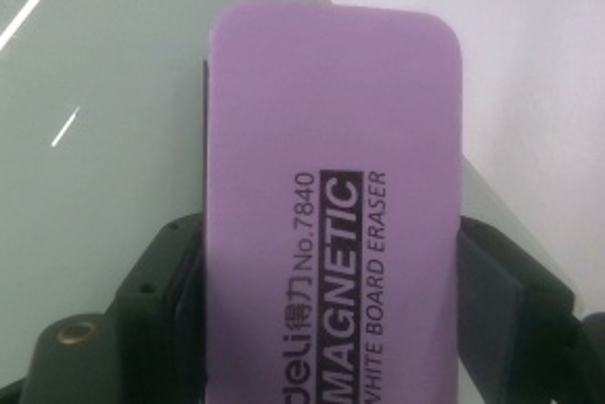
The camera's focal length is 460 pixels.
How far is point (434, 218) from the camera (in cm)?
8.2
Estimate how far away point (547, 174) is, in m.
0.251
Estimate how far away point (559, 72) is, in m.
0.281
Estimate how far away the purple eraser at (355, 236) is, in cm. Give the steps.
Actual span ≈ 4.5 cm
Edges: (206, 236), (455, 236)
Span in the image = 455 - 206 = 249 px
Depth = focal length × actual span / span in the image = 460 × 4.5 / 249 = 8.3 cm
